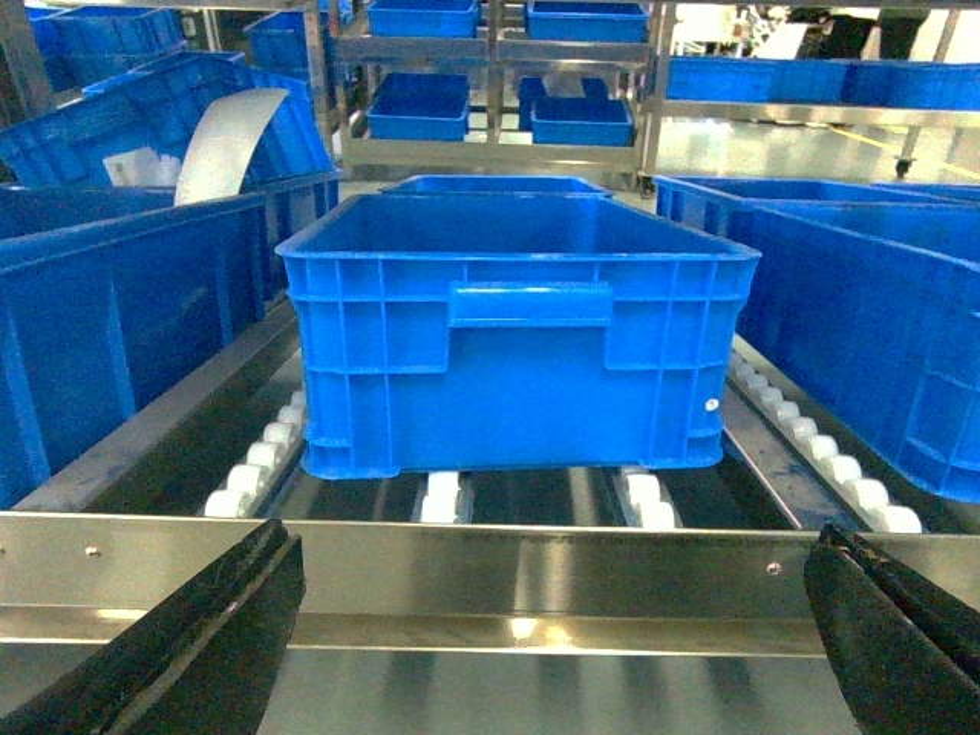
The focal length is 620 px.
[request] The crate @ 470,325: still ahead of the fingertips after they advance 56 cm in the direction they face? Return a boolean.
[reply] false
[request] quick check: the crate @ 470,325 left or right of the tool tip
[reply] left
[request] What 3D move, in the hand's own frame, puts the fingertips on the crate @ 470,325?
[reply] left: 2.7 cm, then down: 9.3 cm, then forward: 26.9 cm
